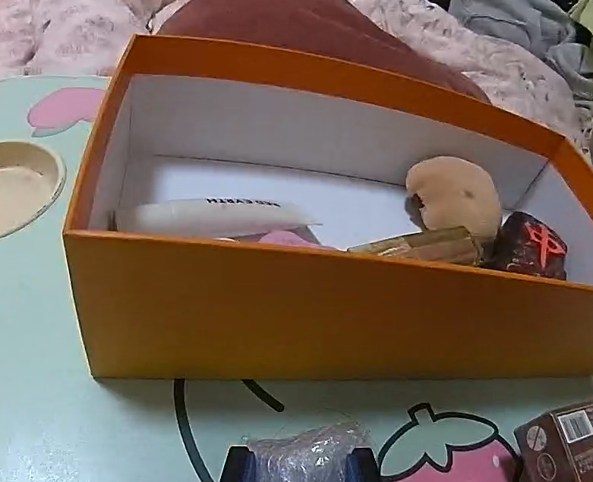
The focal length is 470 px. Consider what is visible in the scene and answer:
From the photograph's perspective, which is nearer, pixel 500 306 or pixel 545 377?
pixel 500 306

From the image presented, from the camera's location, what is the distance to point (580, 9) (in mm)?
892

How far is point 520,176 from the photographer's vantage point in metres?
0.268

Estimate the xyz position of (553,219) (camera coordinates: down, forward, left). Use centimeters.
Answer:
(-2.0, 25.4, -15.4)

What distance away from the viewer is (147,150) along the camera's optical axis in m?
0.224

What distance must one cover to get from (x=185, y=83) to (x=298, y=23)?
0.167 meters

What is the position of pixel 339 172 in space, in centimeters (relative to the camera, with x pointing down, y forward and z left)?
(-3.7, 25.0, -2.3)

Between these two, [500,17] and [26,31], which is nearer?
[26,31]

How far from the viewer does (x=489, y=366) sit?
0.583ft

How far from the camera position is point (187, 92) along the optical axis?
204 millimetres

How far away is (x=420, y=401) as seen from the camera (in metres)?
0.171

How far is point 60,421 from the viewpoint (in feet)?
0.420

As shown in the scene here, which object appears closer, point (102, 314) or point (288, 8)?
point (102, 314)

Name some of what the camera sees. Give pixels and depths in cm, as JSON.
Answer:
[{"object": "white tube", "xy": [216, 213], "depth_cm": 18.5}, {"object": "maroon pillow", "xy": [299, 12], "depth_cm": 33.8}, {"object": "orange box", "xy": [337, 323], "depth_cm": 13.8}, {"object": "tan-headed plush doll", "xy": [455, 194], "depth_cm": 23.1}]

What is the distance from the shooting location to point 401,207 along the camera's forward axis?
0.821 feet

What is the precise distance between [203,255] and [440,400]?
0.119 meters

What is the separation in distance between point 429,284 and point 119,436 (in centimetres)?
10.6
